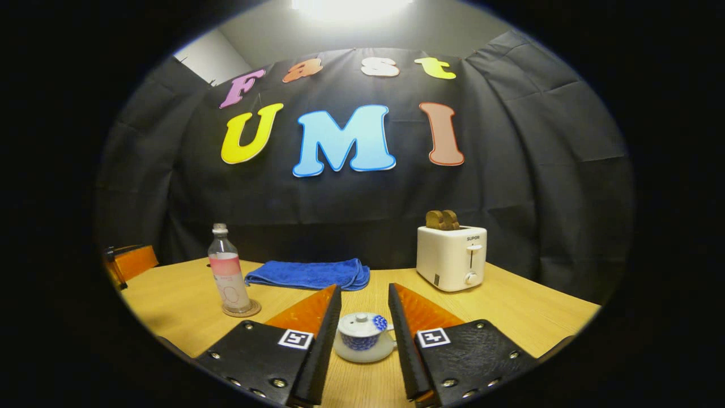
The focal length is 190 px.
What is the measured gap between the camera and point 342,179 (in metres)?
0.568

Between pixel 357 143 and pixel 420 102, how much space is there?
337mm

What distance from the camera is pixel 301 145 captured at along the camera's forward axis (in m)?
0.574

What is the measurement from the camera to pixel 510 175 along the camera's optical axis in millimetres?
554

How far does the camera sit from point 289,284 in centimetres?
41.3

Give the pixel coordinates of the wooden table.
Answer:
[509, 311]

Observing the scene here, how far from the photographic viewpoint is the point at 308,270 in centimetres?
49.4

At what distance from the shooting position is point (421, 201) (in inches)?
22.45

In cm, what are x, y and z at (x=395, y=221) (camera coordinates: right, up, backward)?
(9.9, -4.6, -56.7)

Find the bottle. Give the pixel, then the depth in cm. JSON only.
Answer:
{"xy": [228, 280], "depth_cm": 23.1}

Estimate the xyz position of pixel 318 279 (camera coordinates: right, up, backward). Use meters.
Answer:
(-0.123, -0.215, -0.445)

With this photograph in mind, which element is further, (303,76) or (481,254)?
(303,76)

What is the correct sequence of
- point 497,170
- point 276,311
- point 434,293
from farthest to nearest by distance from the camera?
point 497,170
point 434,293
point 276,311

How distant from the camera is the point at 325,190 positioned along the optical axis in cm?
56.8

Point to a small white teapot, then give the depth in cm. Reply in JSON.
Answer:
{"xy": [362, 340], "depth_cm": 10.5}

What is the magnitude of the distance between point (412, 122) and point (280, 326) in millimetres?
700

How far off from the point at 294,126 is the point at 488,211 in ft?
2.659

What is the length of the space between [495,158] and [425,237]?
499 millimetres

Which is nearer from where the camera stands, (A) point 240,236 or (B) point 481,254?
(B) point 481,254

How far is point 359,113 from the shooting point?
578 millimetres

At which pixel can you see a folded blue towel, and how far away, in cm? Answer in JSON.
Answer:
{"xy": [309, 273], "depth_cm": 47.5}

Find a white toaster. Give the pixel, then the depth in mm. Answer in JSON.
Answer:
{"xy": [450, 258], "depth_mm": 338}
